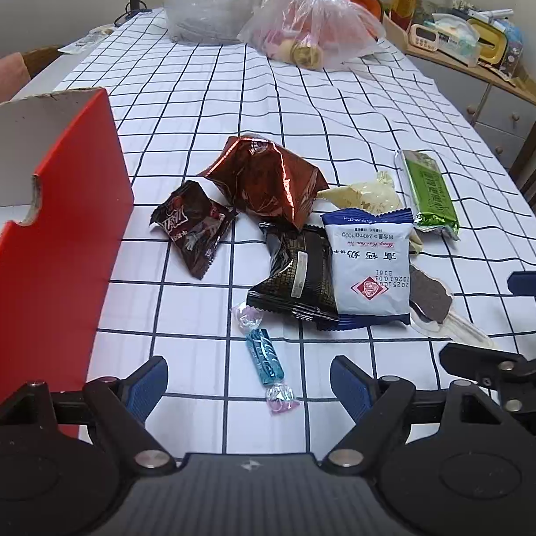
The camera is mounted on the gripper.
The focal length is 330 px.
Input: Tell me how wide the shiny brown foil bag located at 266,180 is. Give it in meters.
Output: 0.076
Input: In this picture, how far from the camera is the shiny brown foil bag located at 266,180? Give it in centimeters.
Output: 22.8
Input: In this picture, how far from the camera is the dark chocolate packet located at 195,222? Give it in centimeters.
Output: 21.7
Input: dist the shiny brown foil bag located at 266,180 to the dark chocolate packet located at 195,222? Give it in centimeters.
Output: 5.9
